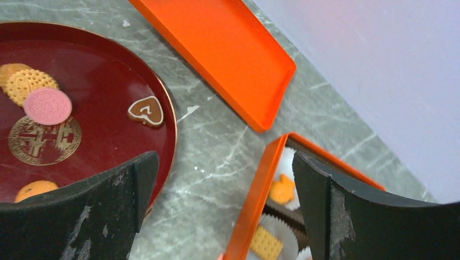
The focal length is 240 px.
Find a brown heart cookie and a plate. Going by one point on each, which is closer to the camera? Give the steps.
Brown heart cookie: pixel (144, 111), depth ≈ 32.4 cm
Plate: pixel (59, 154), depth ≈ 27.8 cm
Comparison: 27.8 < 32.4
Answer: plate
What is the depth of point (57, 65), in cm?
31.4
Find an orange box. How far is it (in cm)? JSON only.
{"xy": [291, 140], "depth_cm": 35.5}
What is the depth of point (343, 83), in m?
0.493
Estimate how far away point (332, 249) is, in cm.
9.1
